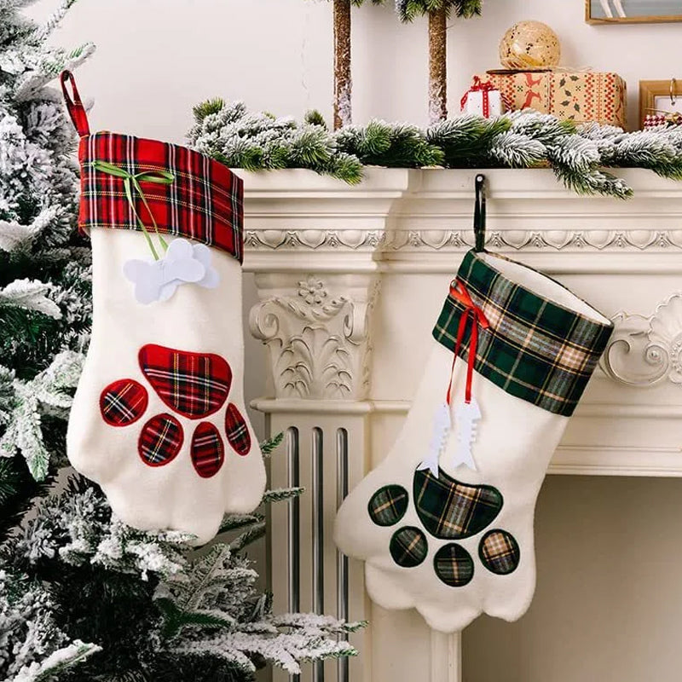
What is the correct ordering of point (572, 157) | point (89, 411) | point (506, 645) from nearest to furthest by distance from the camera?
point (89, 411), point (572, 157), point (506, 645)

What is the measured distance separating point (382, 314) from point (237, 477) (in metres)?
0.37

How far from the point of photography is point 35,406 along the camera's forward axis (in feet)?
3.24

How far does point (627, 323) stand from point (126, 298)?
67 cm

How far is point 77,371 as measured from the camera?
40.1 inches

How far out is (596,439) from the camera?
53.3 inches

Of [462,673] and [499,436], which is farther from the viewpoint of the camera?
[462,673]

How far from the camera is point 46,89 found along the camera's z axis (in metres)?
1.11

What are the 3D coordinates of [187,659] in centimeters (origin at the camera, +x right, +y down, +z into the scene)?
(-18, 37, 115)

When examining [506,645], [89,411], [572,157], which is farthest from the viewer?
[506,645]

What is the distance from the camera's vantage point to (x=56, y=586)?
3.57ft

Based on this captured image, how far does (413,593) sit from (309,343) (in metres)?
0.36

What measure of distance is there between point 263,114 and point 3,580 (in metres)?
0.66

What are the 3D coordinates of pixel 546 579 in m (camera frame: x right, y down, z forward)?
(0.35, 0.40, 1.69)

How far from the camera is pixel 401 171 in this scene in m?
1.24

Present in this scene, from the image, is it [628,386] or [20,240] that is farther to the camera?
[628,386]

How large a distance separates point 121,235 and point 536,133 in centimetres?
52

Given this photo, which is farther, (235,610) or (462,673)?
(462,673)

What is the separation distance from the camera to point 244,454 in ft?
3.62

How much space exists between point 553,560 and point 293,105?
0.87m

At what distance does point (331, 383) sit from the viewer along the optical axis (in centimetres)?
134

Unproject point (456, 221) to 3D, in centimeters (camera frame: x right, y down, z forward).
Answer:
(15, -16, 133)

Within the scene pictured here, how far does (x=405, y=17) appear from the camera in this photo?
4.94ft
